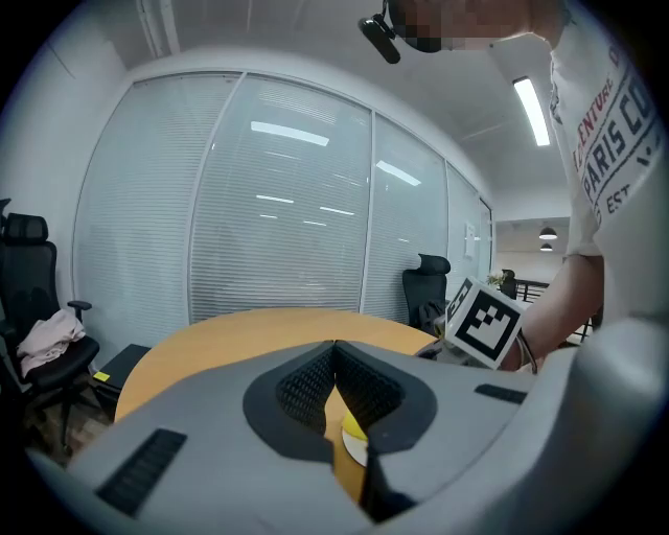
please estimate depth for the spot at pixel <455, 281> The spot at pixel <455, 281> sits about 1578 mm away.
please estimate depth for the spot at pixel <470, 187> The spot at pixel <470, 187> sits about 1746 mm away.
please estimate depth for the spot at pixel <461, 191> The spot at pixel <461, 191> sits about 1603 mm away.
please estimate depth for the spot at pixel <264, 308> The spot at pixel <264, 308> sits about 799 mm away.
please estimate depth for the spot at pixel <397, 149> The spot at pixel <397, 149> sits about 1131 mm away.
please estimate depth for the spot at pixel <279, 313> The spot at pixel <279, 313> sits about 752 mm away.
